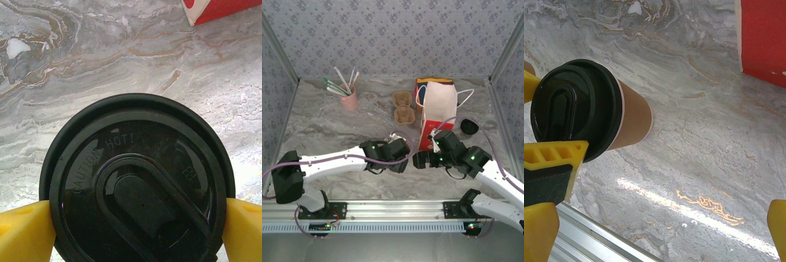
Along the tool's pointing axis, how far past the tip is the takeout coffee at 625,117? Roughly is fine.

0.10 m

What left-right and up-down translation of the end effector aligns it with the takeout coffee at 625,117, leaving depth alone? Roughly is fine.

0.03 m to the left; 0.01 m up

